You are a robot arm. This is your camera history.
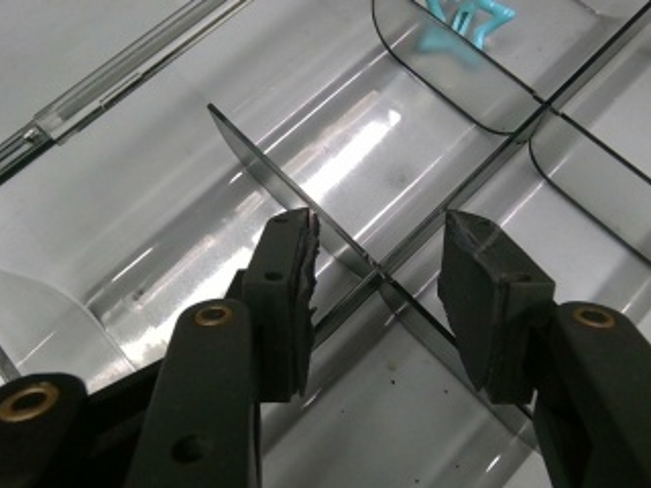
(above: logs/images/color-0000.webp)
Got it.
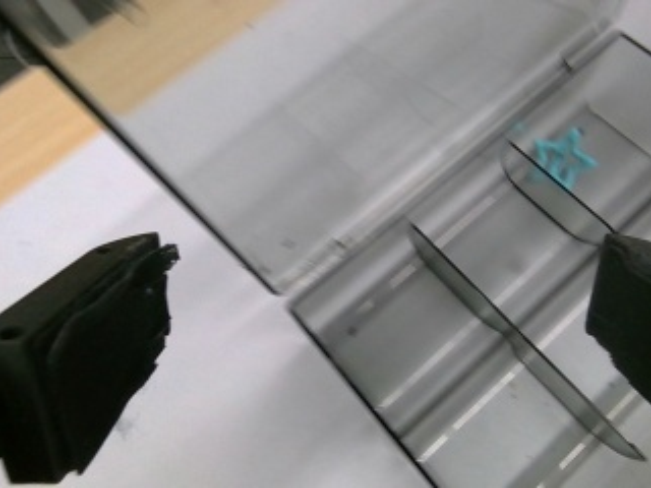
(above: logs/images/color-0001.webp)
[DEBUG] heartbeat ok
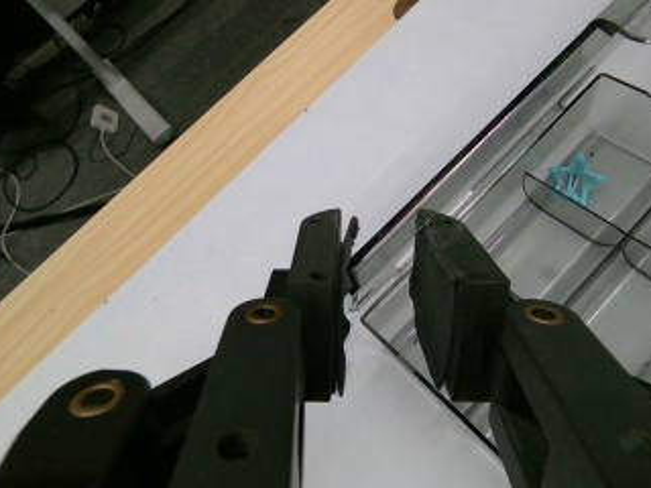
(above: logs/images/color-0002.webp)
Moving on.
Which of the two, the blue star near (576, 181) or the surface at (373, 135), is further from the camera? It would be the surface at (373, 135).
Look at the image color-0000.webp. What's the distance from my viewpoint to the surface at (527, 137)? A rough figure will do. It's roughly 117 mm from the lens.
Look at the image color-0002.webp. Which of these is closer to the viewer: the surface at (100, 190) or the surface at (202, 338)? The surface at (202, 338), it seems.
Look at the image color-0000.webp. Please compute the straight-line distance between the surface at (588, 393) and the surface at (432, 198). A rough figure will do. 85 mm
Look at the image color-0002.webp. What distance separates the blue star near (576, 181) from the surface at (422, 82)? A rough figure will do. About 129 mm.
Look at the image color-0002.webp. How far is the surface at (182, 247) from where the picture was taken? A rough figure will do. Looks like 314 mm.
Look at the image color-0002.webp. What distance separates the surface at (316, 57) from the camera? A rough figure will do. Roughly 386 mm from the viewpoint.
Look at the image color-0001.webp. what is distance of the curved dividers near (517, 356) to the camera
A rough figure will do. 184 mm or so.
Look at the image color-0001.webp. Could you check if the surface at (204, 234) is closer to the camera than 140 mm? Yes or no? No.
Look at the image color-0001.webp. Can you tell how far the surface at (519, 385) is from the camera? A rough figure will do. Close to 181 mm.
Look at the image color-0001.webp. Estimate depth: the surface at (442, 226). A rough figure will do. 208 mm, roughly.
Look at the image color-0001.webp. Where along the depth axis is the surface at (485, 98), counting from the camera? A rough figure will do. The depth is 230 mm.
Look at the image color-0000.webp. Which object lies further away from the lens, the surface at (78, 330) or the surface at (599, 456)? Farther: the surface at (78, 330)
